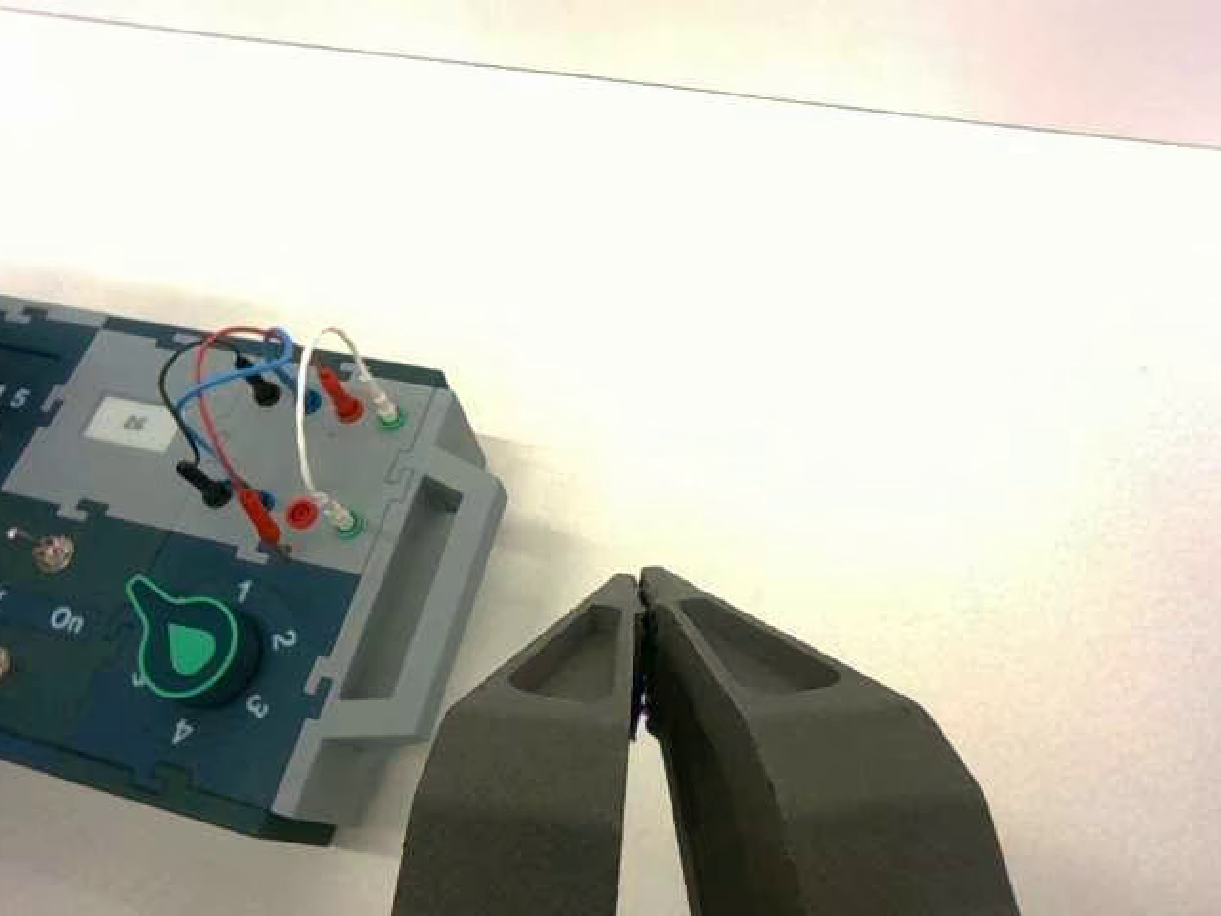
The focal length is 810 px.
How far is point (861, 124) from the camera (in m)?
0.574
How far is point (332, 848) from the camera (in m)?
0.387
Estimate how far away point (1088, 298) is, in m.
0.490
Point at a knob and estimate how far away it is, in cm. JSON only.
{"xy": [201, 638], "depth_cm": 32.6}
